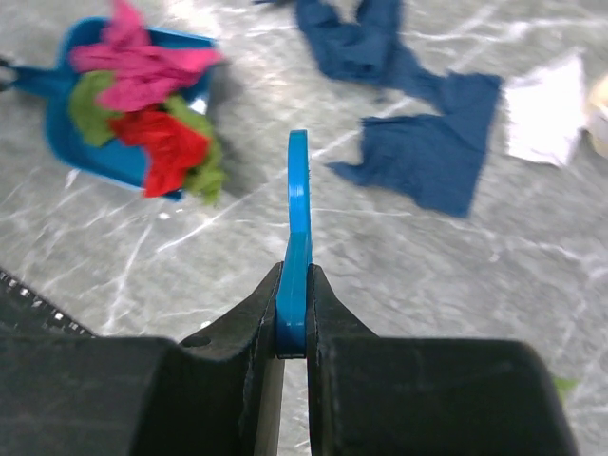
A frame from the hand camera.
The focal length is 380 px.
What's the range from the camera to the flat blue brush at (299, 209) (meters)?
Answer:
0.159m
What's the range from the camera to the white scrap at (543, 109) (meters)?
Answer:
0.296m
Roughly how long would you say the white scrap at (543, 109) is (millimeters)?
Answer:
78mm
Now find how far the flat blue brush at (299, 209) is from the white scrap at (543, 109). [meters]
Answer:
0.250m
